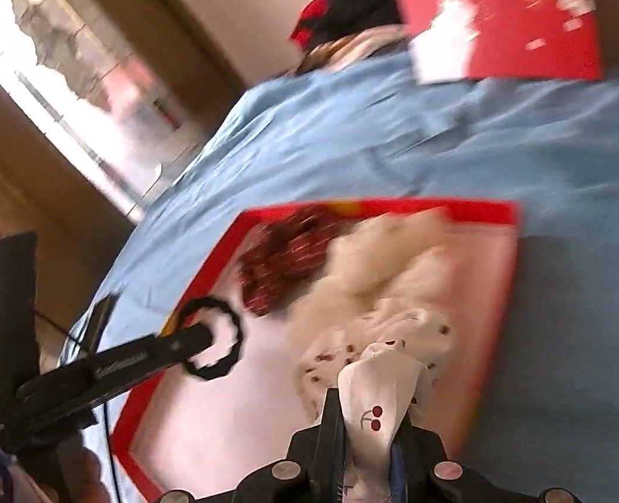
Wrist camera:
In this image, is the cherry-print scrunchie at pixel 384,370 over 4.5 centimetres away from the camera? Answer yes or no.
yes

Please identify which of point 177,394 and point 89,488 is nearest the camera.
point 89,488

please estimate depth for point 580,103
~25.9 centimetres

